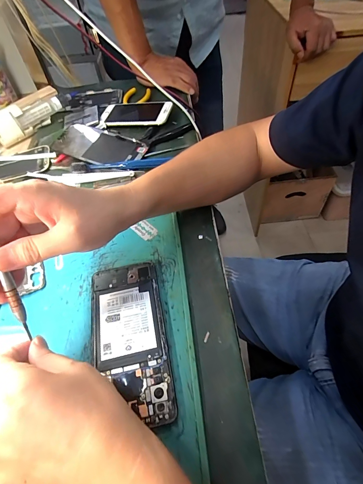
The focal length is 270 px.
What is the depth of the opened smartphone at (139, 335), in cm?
26.9
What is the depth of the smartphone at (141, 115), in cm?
51.1
